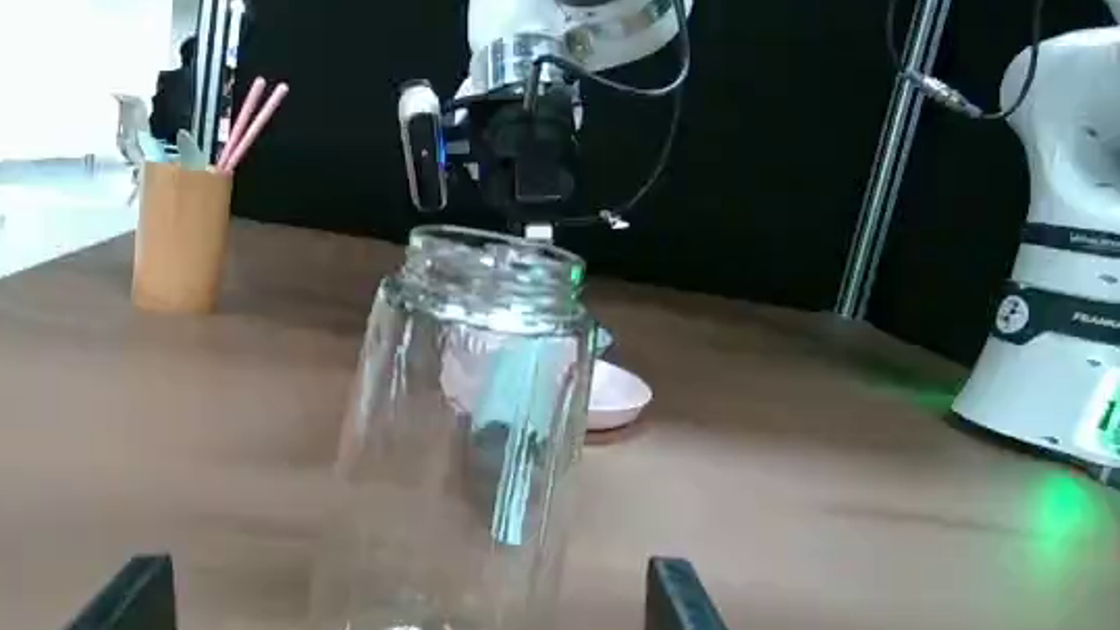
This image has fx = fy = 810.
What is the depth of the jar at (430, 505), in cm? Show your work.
True span ≈ 7.8 cm
Opposite edges: (333, 487), (566, 532)
Span in pixels = √((566 − 333)² + (532 − 487)²) = 237 px
Depth = focal length × true span ÷ span in pixels = 810 × 7.8 ÷ 237 = 26.7 cm
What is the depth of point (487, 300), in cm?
24.3
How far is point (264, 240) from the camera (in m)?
1.20
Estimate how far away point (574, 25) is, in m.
0.70
